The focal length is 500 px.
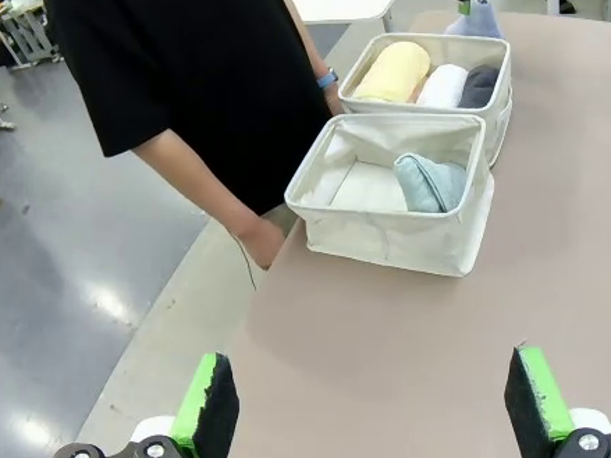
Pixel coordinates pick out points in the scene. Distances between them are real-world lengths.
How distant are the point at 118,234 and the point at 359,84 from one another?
1997mm

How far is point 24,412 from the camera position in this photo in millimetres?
2014

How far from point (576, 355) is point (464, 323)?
0.167 meters

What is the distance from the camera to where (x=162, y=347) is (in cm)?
202.0

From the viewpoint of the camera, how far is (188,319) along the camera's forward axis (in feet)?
6.794

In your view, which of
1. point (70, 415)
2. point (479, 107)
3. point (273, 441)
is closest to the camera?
point (273, 441)

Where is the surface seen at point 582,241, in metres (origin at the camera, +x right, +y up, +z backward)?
(0.427, -0.017, -0.696)

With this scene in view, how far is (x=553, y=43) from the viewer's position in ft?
3.391

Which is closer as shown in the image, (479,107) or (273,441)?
(273,441)

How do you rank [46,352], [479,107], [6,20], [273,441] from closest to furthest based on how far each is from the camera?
[273,441], [479,107], [46,352], [6,20]

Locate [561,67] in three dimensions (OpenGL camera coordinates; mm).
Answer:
(554, 365, -970)

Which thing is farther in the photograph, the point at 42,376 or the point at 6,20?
the point at 6,20

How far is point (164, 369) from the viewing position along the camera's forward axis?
76.64 inches

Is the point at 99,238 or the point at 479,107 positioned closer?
the point at 479,107

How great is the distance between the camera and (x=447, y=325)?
0.687 m

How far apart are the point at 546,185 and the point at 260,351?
1.792 ft

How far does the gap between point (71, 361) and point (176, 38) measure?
189.1cm

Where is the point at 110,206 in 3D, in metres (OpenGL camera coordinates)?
(-1.130, 0.133, -2.768)

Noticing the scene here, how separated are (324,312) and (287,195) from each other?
0.192m

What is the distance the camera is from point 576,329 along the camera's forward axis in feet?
2.016

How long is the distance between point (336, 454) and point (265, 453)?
10.2cm

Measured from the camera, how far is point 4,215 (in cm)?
316.2

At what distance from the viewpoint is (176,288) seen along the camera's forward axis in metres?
2.203
